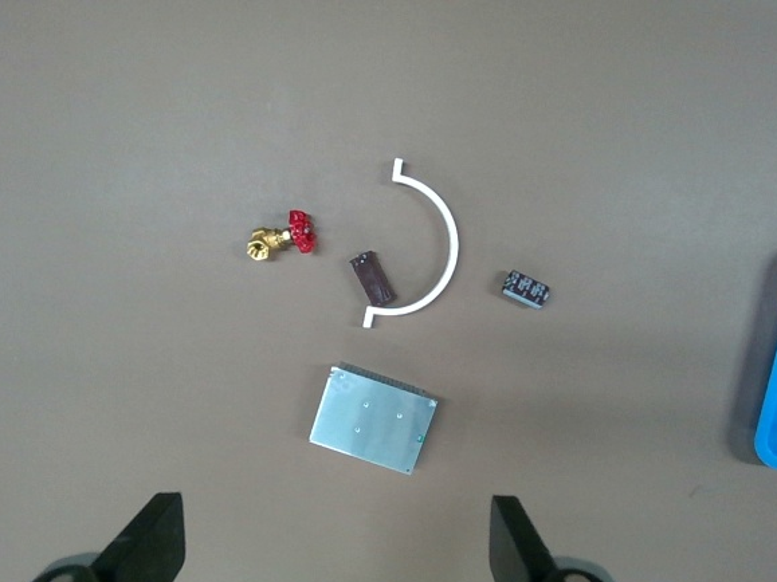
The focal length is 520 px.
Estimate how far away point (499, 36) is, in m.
0.582
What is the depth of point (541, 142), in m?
0.596
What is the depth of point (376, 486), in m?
0.669
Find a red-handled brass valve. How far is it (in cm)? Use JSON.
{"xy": [267, 240], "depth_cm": 60.1}
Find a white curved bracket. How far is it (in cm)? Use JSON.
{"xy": [399, 177], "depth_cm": 59.0}
